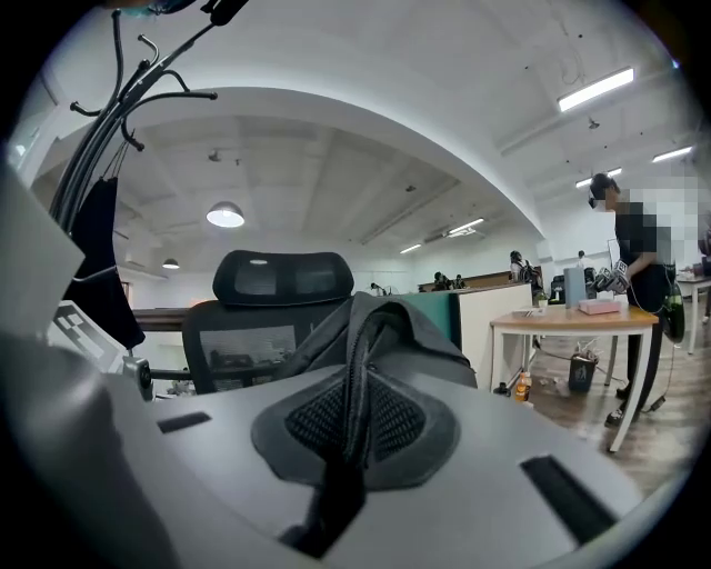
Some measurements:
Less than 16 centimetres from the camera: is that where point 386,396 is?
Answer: yes
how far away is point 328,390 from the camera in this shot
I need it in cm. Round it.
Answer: 8 centimetres
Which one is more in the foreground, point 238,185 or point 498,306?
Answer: point 498,306
